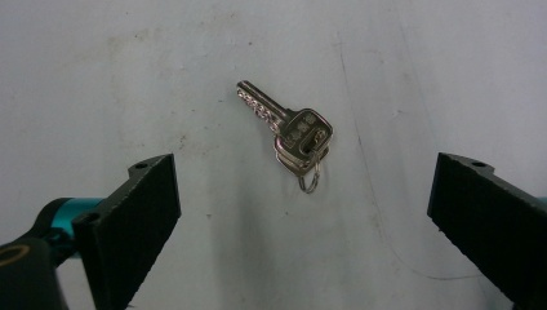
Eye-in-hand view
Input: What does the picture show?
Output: A small bunch of metal keys on a ring lies on a scuffed pale surface between the two black jaws of a gripper.
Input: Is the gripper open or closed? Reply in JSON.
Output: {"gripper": "open"}
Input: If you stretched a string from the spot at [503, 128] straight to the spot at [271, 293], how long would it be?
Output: 0.137 metres
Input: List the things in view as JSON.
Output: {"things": ["metal keys", "thin metal ring", "black gripper jaws with teal parts", "scuffed pale surface"]}
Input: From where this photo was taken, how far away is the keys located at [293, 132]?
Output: 0.132 metres
